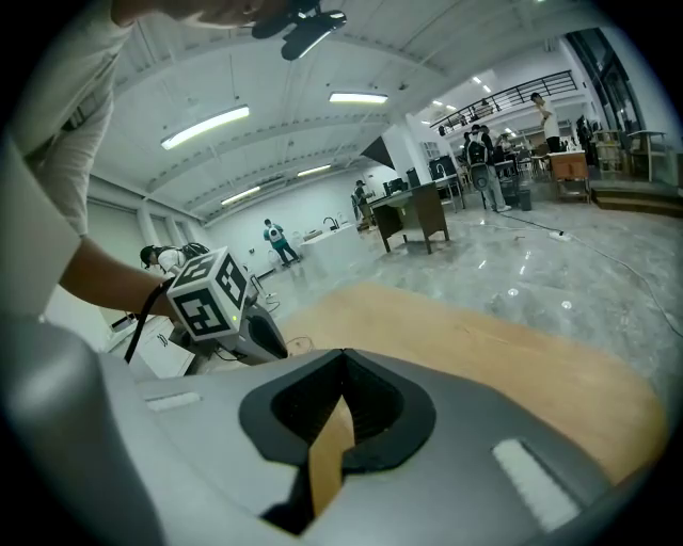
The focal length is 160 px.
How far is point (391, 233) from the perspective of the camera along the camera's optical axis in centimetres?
225.7

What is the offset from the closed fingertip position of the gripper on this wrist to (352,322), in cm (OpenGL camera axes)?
(3.2, -9.0, -33.4)

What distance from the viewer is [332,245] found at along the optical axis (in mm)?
2323

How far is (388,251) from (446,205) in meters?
2.513

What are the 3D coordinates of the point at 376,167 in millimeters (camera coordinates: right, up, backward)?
(1085, 3504, -4844)

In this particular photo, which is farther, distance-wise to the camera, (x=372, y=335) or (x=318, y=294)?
(x=318, y=294)

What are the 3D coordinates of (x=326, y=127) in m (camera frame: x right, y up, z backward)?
(-0.359, 2.902, -2.595)

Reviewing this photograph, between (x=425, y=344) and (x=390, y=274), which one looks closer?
(x=425, y=344)

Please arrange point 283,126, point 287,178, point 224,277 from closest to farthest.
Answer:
point 224,277 < point 283,126 < point 287,178

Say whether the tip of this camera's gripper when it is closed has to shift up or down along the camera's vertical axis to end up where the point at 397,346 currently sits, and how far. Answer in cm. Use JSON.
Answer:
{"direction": "down", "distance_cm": 10.1}

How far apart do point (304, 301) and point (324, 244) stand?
0.853 metres

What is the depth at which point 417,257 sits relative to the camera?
1737 mm

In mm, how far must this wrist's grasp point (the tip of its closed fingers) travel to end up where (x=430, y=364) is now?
233

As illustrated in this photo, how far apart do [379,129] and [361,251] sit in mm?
3570

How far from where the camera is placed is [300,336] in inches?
18.56

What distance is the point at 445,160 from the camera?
289.3cm

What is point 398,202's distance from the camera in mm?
1771

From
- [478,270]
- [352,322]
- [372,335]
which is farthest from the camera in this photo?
[478,270]

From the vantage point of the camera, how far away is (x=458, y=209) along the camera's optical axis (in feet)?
9.743

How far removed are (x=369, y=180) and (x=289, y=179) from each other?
2532 mm

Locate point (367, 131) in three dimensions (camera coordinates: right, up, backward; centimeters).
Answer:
(64.6, 382.8, -357.0)

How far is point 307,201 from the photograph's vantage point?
14.874 ft

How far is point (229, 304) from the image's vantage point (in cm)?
14.5

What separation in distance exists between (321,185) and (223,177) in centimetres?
270.7

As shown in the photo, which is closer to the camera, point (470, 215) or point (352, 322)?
point (352, 322)

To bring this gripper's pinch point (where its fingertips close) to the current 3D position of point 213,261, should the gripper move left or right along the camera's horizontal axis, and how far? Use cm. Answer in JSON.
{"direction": "left", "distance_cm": 13.2}

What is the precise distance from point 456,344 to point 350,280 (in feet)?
5.547
